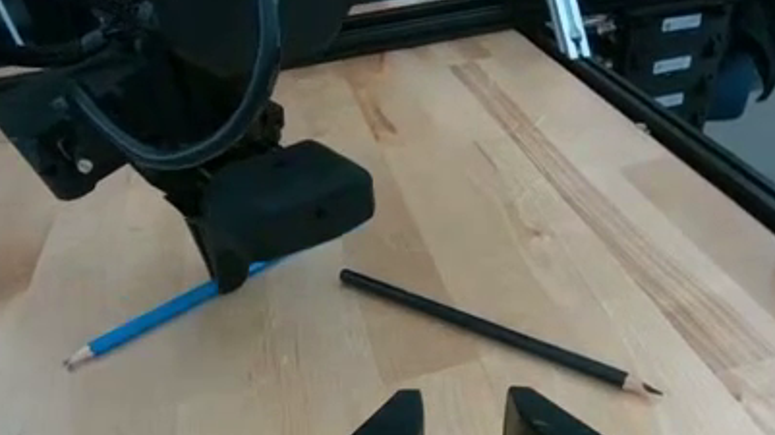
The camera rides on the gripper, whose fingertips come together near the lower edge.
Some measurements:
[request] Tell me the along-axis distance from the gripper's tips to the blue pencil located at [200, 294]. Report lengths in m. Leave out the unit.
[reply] 0.230
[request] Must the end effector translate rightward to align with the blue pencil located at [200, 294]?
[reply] No
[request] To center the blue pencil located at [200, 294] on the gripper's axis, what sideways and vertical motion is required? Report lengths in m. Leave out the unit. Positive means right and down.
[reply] (-0.126, 0.054)
